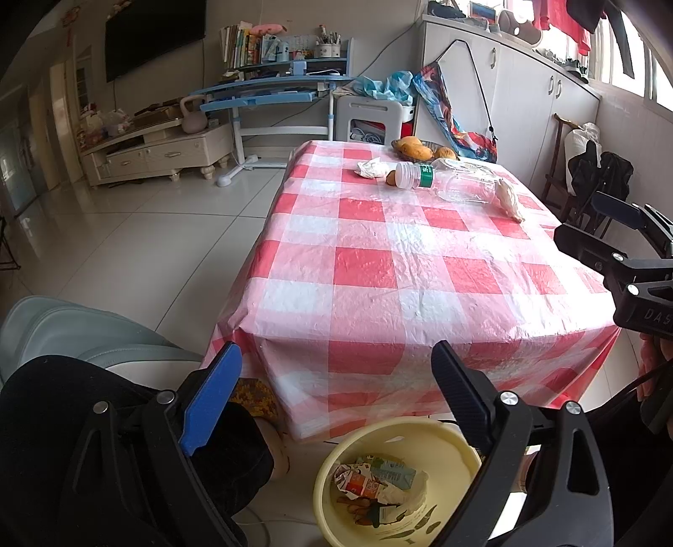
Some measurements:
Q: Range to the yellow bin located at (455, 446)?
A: 0.280 metres
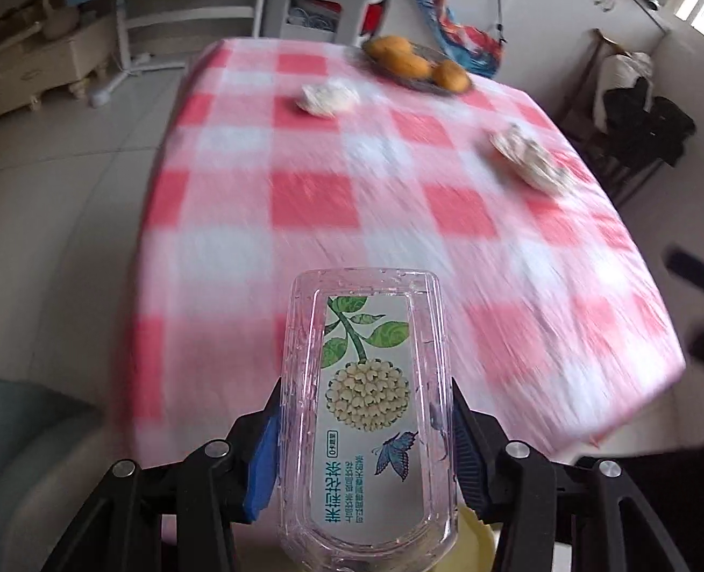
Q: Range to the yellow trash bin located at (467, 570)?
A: 0.097 metres
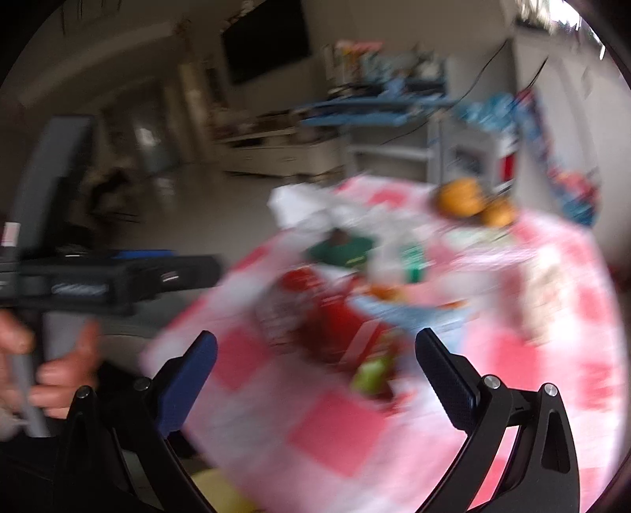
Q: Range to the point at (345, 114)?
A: 1.002 metres
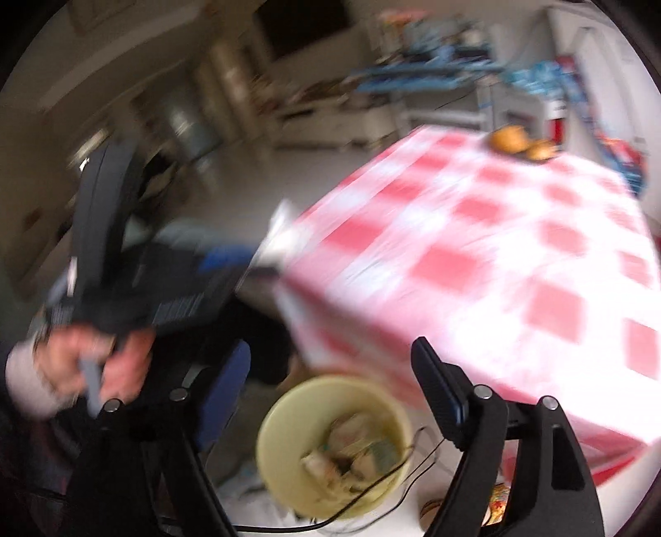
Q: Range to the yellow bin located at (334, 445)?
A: 0.436 metres
